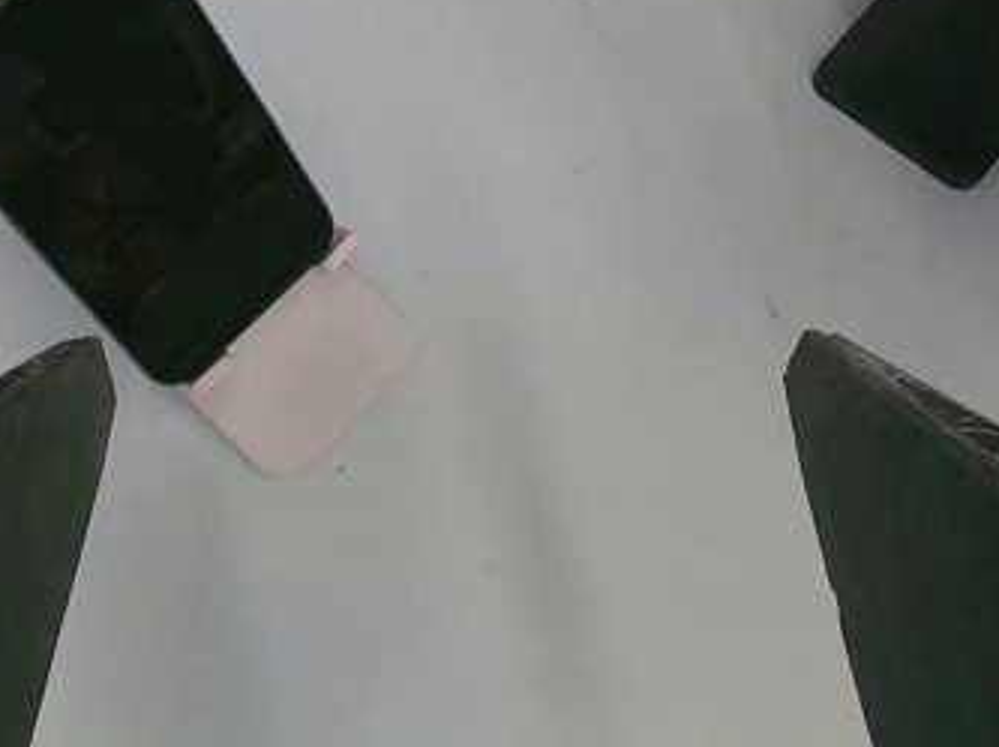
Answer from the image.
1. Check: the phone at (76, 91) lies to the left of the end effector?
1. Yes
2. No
1
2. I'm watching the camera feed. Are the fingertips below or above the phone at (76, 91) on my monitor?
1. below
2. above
1
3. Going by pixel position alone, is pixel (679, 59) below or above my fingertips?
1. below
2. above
2
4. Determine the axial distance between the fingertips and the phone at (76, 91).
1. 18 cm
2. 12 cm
2
